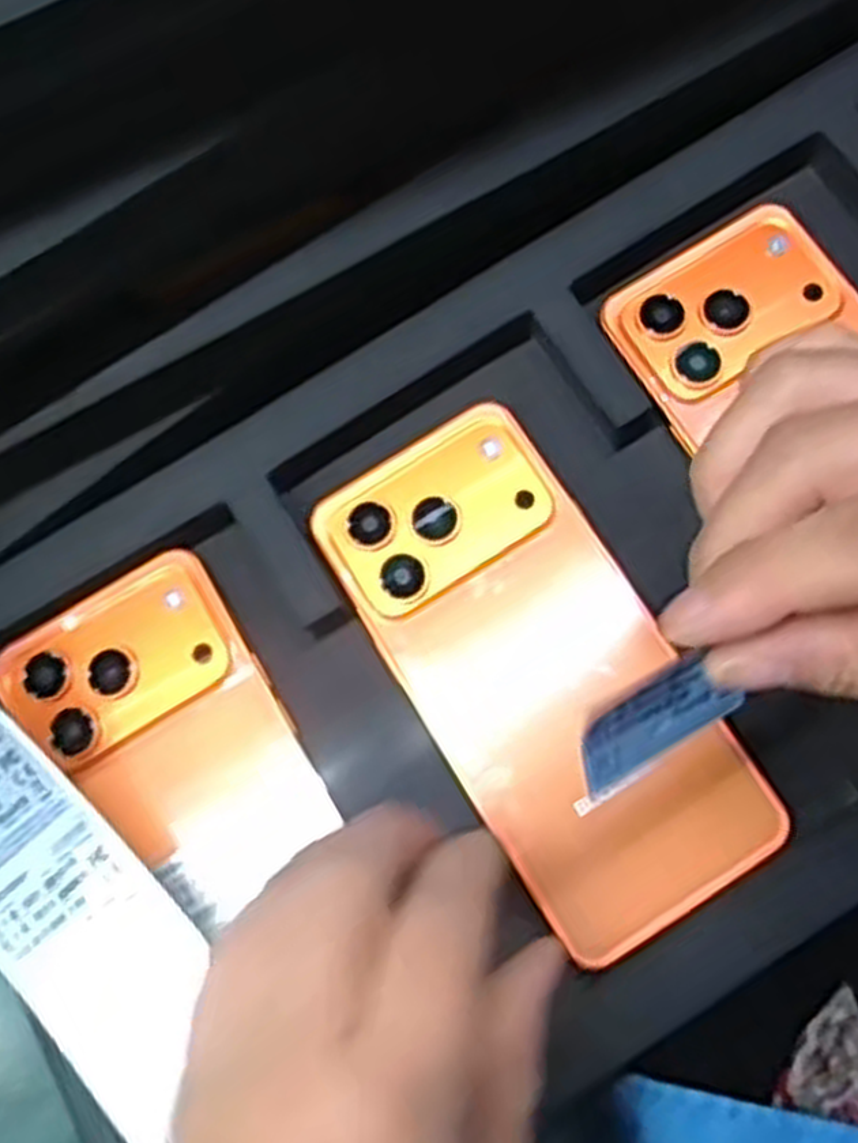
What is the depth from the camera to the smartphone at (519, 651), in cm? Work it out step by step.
Edge pixels: (390, 455), (693, 911)
True size across the view ≈ 16.7 cm
Size in pixels = √((693 - 390)² + (911 - 455)²) = 547 px
Focal length ≈ 1090 px
Distance = focal length · true size / size in pixels = 1090 · 16.7 / 547 = 33.3 cm
